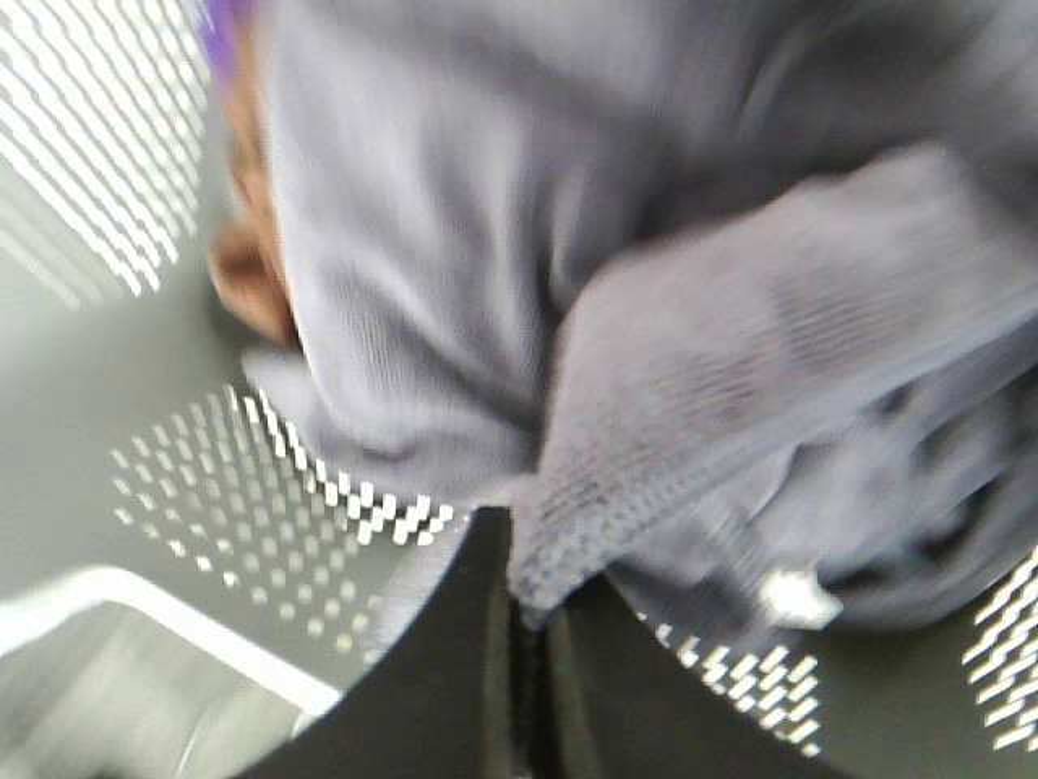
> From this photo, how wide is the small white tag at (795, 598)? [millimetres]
About 30 mm.
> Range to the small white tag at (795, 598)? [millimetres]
About 293 mm.
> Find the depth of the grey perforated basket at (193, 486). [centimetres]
About 29.0 cm.
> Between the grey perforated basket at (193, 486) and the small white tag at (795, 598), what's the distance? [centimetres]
About 22.2 cm.
